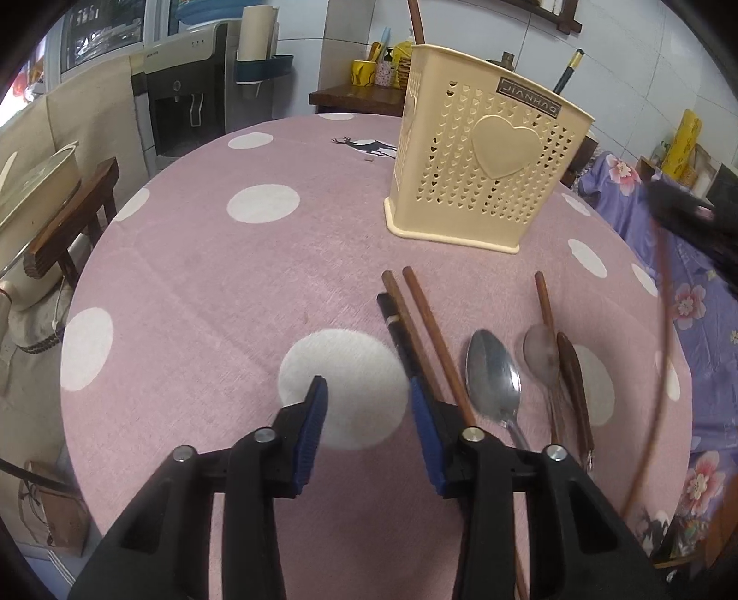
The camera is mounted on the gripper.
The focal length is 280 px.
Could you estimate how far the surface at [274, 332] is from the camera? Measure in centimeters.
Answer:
Approx. 15.9 cm
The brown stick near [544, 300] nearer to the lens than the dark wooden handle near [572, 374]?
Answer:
No
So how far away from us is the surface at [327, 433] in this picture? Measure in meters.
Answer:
Approx. 0.129 m
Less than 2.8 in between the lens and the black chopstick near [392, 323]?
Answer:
No
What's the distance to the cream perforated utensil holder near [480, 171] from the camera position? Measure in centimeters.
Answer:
Approx. 17.9 cm
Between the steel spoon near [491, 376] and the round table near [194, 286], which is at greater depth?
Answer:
The round table
